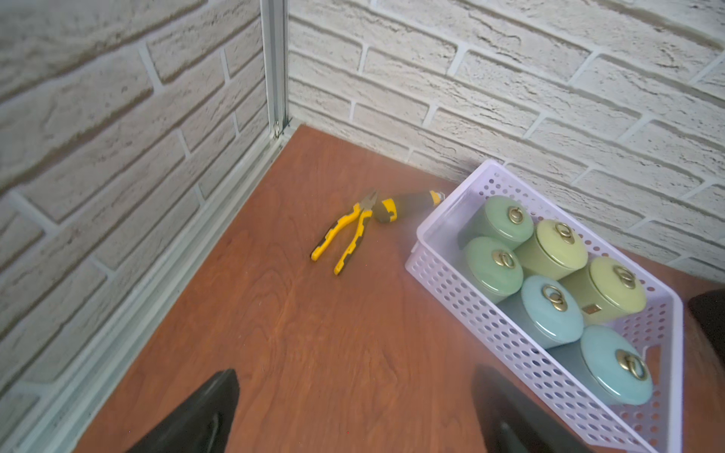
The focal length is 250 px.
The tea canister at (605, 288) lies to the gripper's right.
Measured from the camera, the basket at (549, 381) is 308 millimetres away.
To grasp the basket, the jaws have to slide right.
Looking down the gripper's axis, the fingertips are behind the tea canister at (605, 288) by 211 millimetres.
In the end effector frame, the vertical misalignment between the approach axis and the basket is 204 millimetres down.
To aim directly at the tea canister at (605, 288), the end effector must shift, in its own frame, down.
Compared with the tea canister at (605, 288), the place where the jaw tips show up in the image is lower.
